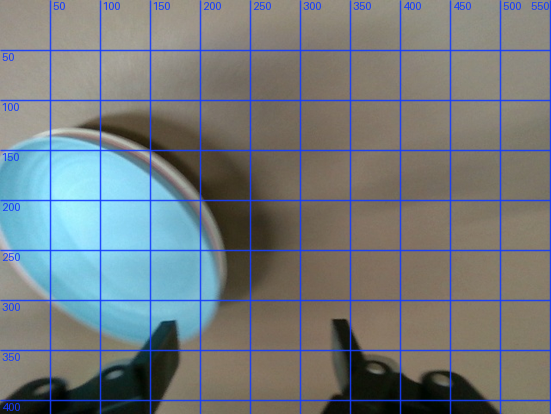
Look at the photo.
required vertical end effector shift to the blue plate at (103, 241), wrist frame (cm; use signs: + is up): 1.7
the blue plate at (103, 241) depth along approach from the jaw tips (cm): 12.5
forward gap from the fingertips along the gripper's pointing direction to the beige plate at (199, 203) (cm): 8.5
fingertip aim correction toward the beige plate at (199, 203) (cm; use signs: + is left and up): 4.5, 5.4
